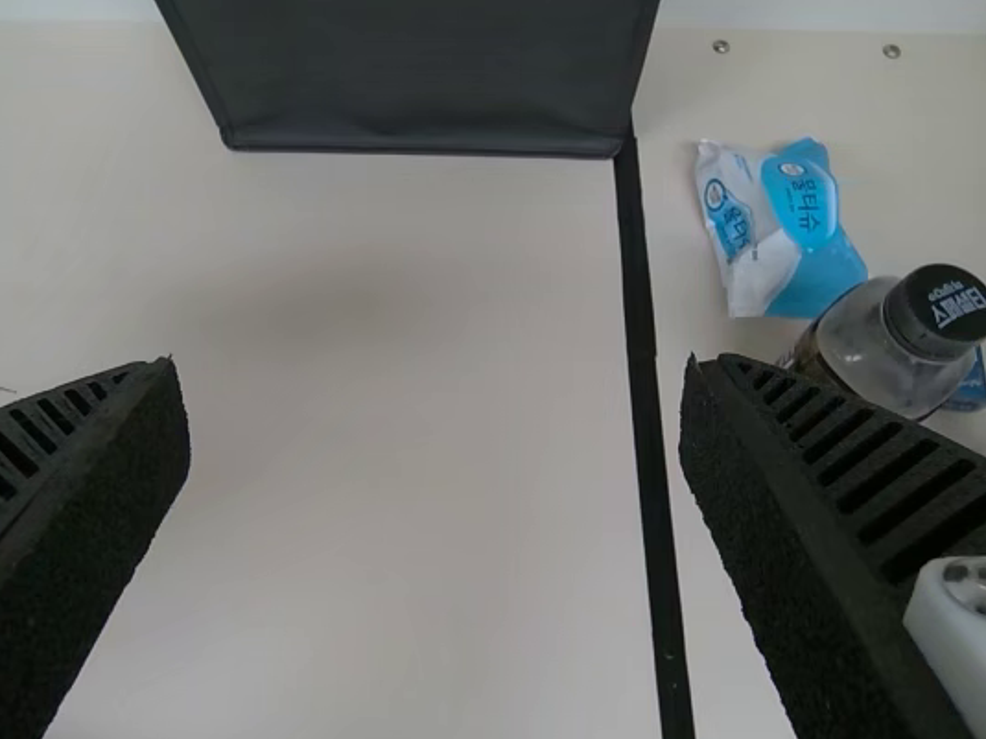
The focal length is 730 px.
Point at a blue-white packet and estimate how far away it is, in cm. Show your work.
Location: (789, 258)
Edges: (712, 241), (837, 209)
Apparent size = sqrt((837 - 712)^2 + (241 - 209)^2) = 129 px
Physical size ≈ 7.9 cm
Depth = focal length * physical size / apparent size = 730 * 7.9 / 129 = 44.7 cm
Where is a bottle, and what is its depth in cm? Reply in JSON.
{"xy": [896, 341], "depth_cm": 31.8}
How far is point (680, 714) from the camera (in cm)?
38.6
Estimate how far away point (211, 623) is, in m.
0.402
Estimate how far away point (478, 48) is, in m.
0.454
